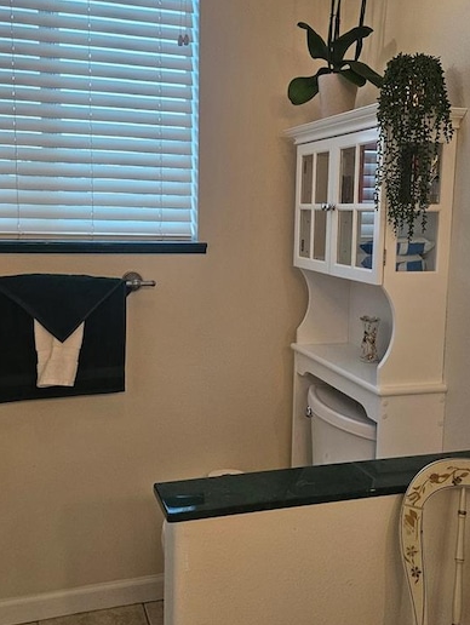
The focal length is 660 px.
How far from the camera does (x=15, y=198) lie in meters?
2.05

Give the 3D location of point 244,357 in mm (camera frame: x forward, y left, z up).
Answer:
(2320, -33, -159)

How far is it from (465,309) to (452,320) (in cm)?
6

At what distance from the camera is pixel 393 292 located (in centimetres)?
165

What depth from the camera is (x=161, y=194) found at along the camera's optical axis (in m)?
2.19

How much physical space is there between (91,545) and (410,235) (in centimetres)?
150

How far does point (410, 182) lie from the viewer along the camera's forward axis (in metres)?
1.55

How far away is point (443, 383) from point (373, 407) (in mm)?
194

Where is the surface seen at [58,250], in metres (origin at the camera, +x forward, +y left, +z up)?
(2.07, 0.55, 0.20)

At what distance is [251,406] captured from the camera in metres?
2.36

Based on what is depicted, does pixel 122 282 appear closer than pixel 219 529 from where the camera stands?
No

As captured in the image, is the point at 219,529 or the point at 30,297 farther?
the point at 30,297

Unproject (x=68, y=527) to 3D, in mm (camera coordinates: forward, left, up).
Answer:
(2231, 555, -718)

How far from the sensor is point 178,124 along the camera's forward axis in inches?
85.5

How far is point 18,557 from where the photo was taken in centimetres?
220

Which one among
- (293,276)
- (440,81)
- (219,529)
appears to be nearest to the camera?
(219,529)

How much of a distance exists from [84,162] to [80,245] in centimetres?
26

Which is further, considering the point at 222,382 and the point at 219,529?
the point at 222,382

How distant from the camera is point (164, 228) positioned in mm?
2201

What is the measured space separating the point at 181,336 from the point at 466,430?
1.00 m

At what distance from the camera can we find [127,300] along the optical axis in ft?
7.08

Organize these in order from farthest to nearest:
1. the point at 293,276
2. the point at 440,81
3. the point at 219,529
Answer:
1. the point at 293,276
2. the point at 440,81
3. the point at 219,529

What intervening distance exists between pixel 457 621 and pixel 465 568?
6.2 inches
